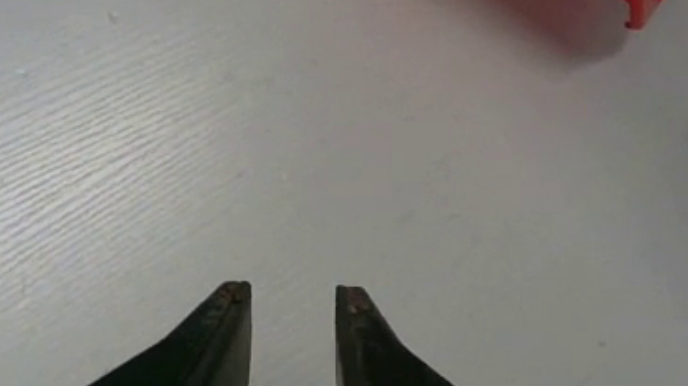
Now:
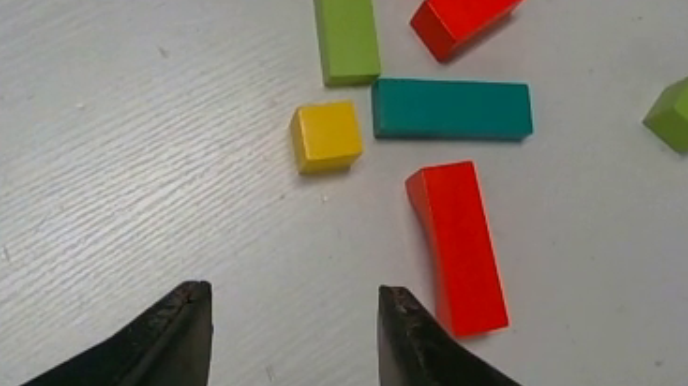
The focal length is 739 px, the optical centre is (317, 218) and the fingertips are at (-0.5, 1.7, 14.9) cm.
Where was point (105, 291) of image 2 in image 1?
[51, 273]
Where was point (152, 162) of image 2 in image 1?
[101, 135]
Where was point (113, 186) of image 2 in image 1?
[58, 160]
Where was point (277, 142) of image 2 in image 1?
[235, 118]
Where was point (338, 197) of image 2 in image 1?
[297, 176]
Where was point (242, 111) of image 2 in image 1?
[197, 84]
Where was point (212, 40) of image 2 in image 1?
[165, 7]
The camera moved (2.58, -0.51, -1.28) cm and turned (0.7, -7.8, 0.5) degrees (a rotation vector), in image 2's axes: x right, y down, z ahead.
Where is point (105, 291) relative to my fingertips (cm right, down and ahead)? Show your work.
Match in image 1: (51, 273)
Lens distortion: small
Corrected for the turn = (51, 273) rotated by (-0.7, 7.8, -0.5) degrees = (160, 282)
Disparity in x = 160 - 105 = 55 px
Pixels from centre = 160 - 317 = -157 px
Depth = (focal length * move right - pixels from centre * move ahead) / disparity = (739 * 2.58 - (-157) * (-1.28)) / 55 = (1906.62 - 200.96) / 55 = 1705.66 / 55 = 31.0 cm
Right of the camera = (x - centre x) * depth / focal length = (105 - 317) * 31.0 / 739 = -8.9 cm
Down from the camera = (y - centre y) * depth / focal length = (291 - 218) * 31.0 / 739 = 3.1 cm
From the fingertips = (right, down, depth) - fingertips = (-8.9, 3.1, 31.0) - (-0.5, 1.7, 14.9) = (-8.4, 1.4, 16.1) cm
Is that point where the fingertips would close? no
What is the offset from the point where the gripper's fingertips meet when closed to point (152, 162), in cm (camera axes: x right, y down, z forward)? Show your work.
Match in image 1: (101, 135)
Lens distortion: small
Corrected for the turn = (101, 135) rotated by (-0.7, 7.8, -0.5) degrees = (206, 148)
Disparity in x = 206 - 152 = 54 px
Pixels from centre = 206 - 317 = -111 px
Depth = (focal length * move right - pixels from centre * move ahead) / disparity = (739 * 2.58 - (-111) * (-1.28)) / 54 = (1906.62 - 142.08) / 54 = 1764.54 / 54 = 32.7 cm
Right of the camera = (x - centre x) * depth / focal length = (152 - 317) * 32.7 / 739 = -7.3 cm
Down from the camera = (y - centre y) * depth / focal length = (162 - 218) * 32.7 / 739 = -2.5 cm
From the fingertips = (right, down, depth) - fingertips = (-7.3, -2.5, 32.7) - (-0.5, 1.7, 14.9) = (-6.8, -4.2, 17.8) cm
Is that point where the fingertips would close? no
